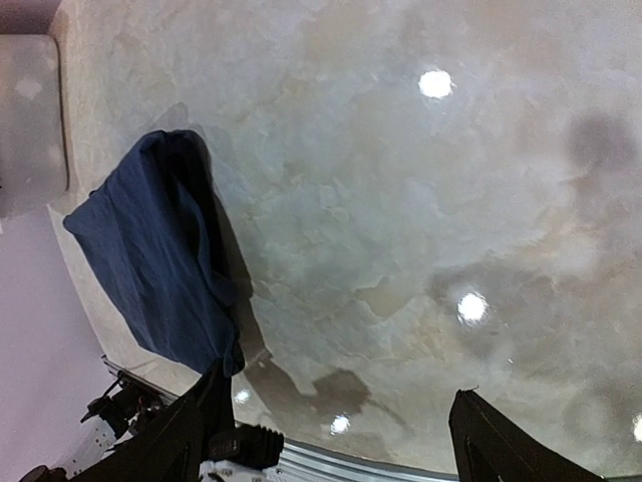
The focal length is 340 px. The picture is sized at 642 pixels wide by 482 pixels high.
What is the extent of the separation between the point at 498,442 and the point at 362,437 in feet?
0.89

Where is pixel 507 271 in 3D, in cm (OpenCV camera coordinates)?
(10.7, 1.8, 17.9)

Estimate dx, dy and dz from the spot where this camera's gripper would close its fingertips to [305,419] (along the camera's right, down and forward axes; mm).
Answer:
(-19, 137, 236)

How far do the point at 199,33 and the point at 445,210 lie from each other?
235mm

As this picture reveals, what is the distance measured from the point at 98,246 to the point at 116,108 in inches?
6.99

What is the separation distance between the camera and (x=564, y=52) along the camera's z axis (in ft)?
0.41

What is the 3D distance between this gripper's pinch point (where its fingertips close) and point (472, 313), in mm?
141

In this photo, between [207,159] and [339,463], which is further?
[339,463]

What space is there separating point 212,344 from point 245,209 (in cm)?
14.3

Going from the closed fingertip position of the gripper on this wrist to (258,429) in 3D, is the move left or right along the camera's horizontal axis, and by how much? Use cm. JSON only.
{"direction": "left", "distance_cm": 4.3}

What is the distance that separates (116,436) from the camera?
0.50 m

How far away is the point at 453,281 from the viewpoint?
0.652 feet

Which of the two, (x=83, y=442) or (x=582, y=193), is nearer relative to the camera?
(x=582, y=193)

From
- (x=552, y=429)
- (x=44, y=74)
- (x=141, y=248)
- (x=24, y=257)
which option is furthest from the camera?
(x=24, y=257)

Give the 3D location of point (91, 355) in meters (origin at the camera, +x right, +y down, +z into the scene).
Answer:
(-0.598, 0.300, 0.714)

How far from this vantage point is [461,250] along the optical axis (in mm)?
190

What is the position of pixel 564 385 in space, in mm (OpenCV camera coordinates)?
(163, 97, 176)

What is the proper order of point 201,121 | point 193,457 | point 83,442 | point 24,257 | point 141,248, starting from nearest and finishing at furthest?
point 193,457 → point 201,121 → point 141,248 → point 83,442 → point 24,257

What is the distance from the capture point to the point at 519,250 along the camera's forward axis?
0.17 m

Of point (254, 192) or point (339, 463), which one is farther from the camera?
point (339, 463)

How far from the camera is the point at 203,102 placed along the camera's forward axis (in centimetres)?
25.6

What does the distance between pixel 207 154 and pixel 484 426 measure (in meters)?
0.27

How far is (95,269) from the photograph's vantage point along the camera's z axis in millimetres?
398

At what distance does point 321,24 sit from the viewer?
18.4 cm

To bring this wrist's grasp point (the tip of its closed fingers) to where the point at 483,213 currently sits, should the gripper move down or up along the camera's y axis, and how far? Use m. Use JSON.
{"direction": "up", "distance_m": 0.067}

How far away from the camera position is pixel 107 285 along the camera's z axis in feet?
1.31

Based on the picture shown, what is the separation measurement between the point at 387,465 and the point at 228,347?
0.656ft
